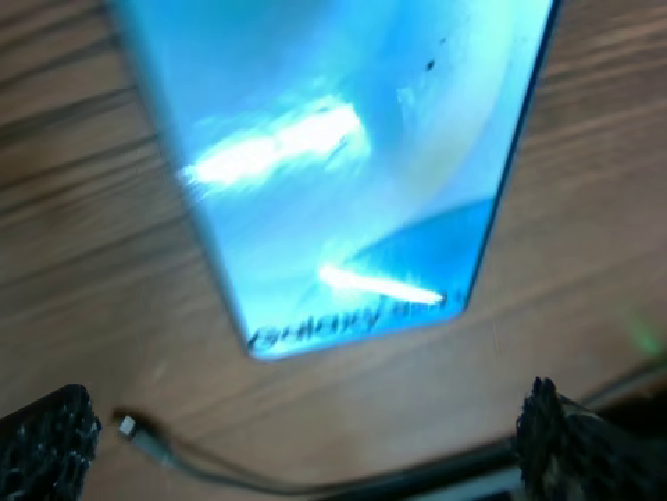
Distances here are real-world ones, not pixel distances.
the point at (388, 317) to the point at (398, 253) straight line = 3.1cm
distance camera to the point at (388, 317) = 14.7cm
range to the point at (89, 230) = 10.4cm
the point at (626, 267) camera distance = 18.1cm
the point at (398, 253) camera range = 12.4cm
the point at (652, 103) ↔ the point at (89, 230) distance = 14.3cm
